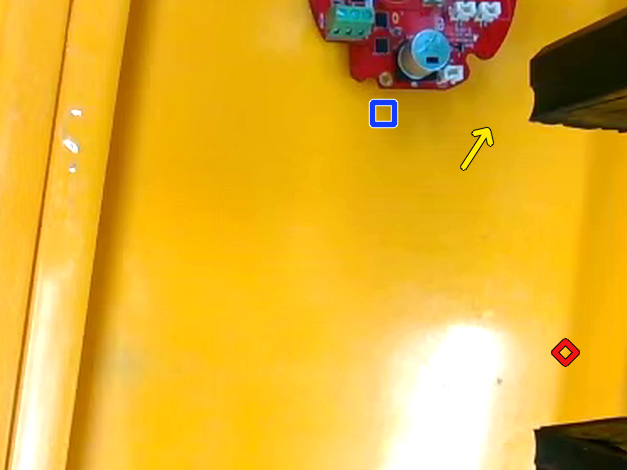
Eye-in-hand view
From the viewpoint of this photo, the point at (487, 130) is 31 centimeters away.
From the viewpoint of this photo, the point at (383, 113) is 29 centimeters away.
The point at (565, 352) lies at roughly 33 centimeters from the camera.
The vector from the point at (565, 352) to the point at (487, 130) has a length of 11 centimeters.
